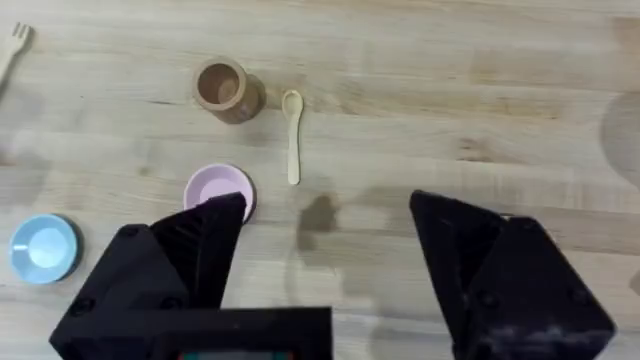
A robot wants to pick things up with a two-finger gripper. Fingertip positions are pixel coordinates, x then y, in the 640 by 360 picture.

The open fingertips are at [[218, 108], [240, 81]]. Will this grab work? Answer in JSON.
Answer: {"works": false, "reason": "too_narrow"}

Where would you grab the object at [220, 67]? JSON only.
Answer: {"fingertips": [[201, 118], [254, 70]]}

